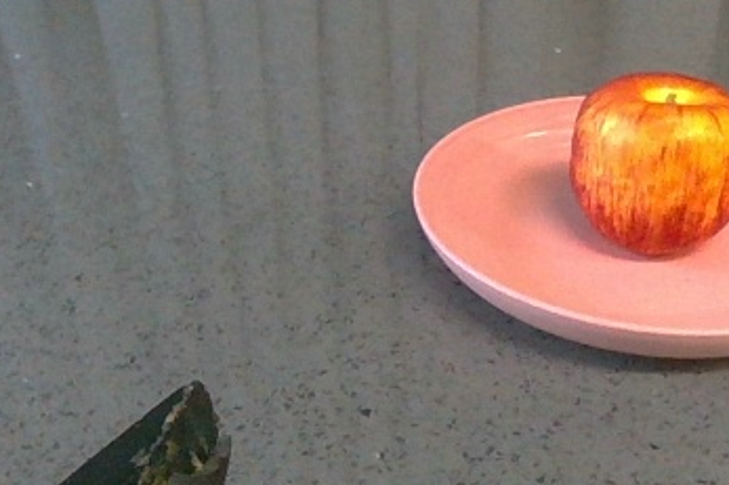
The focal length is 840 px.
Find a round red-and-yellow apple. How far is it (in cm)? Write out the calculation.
Pixel: (662, 141)
Edge pixels: (648, 255), (670, 74)
Size in the image = sqrt((670 - 648)^2 + (255 - 74)^2) = 182 px
Physical size ≈ 6.9 cm
Distance = focal length * physical size / size in the image = 840 * 6.9 / 182 = 31.8 cm
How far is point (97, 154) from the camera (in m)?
0.428
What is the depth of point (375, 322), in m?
0.304
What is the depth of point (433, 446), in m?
0.250
